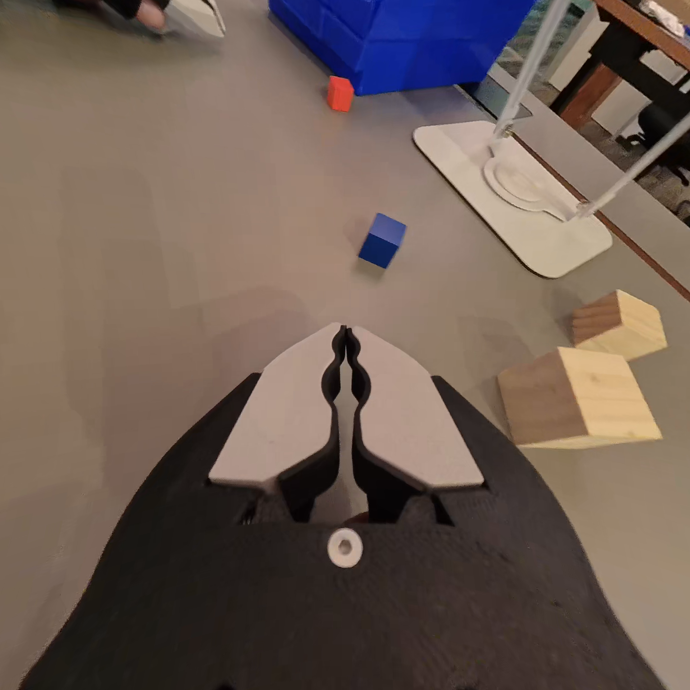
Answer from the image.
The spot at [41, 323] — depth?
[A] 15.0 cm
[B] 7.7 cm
A
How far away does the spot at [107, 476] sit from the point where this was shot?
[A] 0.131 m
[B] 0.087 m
A
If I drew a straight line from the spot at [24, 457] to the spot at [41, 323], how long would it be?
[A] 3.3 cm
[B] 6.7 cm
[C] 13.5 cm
B
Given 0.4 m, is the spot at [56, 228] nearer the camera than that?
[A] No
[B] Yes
B
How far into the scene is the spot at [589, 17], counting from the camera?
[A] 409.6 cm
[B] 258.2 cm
B
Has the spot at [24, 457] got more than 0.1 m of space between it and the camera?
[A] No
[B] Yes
B
